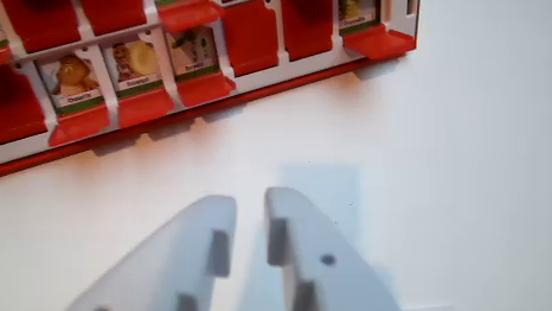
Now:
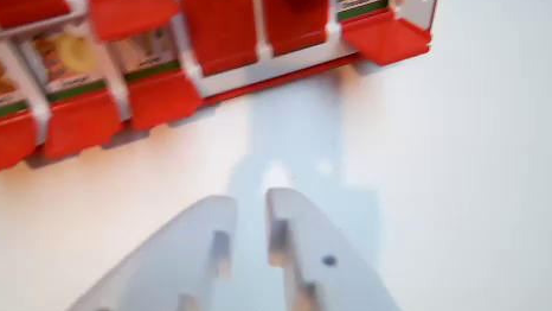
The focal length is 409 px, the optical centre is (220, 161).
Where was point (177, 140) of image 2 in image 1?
[212, 133]
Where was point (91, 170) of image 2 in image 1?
[148, 155]
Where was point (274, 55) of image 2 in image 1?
[290, 60]
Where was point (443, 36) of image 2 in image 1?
[426, 49]
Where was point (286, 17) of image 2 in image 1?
[300, 29]
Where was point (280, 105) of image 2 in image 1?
[297, 103]
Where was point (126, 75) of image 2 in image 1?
[176, 76]
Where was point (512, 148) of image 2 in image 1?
[493, 136]
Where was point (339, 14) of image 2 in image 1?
[341, 30]
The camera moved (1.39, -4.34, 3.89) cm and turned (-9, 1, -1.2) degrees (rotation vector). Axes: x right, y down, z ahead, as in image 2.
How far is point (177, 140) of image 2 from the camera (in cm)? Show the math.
Match in image 1: (212, 133)
Lens distortion: small
With the camera's turn undone = (212, 133) rotated by (9, -1, 1.2) degrees = (206, 67)
Disparity in y = 67 − 140 = -73 px
Pixels from centre = 67 − 161 = -94 px
Depth = (focal length × move down − pixels from centre × move ahead) / disparity = (409 × (-4.34) − (-94) × 3.89) / (-73) = (-1775.06 − (-365.66)) / (-73) = -1409.4 / (-73) = 19.3 cm
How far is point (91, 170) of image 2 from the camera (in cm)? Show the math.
Match in image 1: (148, 155)
Lens distortion: small
With the camera's turn undone = (148, 155) rotated by (9, -1, 1.2) degrees = (140, 88)
Disparity in y = 88 − 170 = -82 px
Pixels from centre = 88 − 161 = -73 px
Depth = (focal length × move down − pixels from centre × move ahead) / disparity = (409 × (-4.34) − (-73) × 3.89) / (-82) = (-1775.06 − (-283.97)) / (-82) = -1491.09 / (-82) = 18.2 cm
